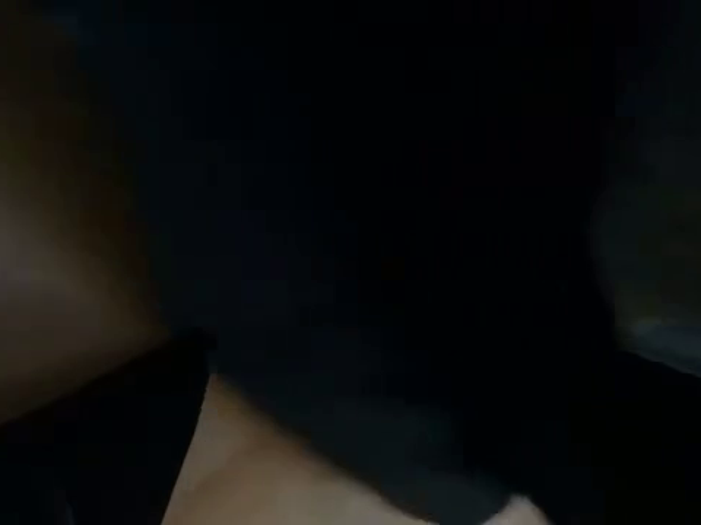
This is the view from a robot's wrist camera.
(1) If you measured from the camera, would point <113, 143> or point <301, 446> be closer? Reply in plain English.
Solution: Out of point <113, 143> and point <301, 446>, closest to the camera is point <113, 143>.
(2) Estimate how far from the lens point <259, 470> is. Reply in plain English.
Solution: Measured from the camera, point <259, 470> is 13.0 cm away.
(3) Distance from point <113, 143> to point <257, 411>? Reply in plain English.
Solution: The Euclidean distance from point <257, 411> to point <113, 143> measures 7.4 cm.
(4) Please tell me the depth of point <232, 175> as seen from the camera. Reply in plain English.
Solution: Looking through the camera, point <232, 175> is about 9.8 cm away.
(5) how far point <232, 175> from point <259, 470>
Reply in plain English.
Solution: Measured point to point, point <232, 175> and point <259, 470> are 8.3 cm apart.
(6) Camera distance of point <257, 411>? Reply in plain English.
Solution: The distance between the lens and point <257, 411> is 12.4 cm.
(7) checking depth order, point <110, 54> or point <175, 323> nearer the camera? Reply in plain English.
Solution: Of point <110, 54> and point <175, 323>, the camera is closer to point <110, 54>.
